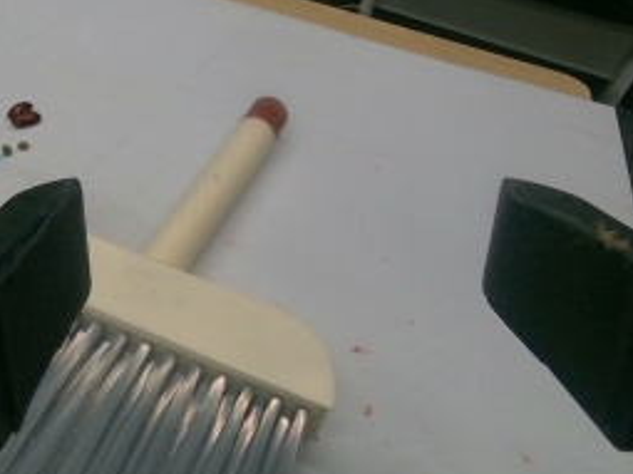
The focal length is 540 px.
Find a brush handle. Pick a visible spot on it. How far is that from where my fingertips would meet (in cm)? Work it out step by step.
Where the fingertips would meet: pixel (287, 234), depth ≈ 11.2 cm
Brush handle: pixel (222, 182), depth ≈ 26.2 cm
Forward = object depth - fingertip depth = 26.2 - 11.2 = 15.0 cm
Right of the fingertips ≈ -1.9 cm
Down from the fingertips ≈ -1.4 cm
Distance = √(forward² + right² + down²) = √(15.0² + (-1.9)² + (-1.4)²) = 15.2 cm
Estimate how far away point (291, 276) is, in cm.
24.2
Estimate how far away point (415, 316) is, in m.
0.233
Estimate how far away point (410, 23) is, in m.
1.628
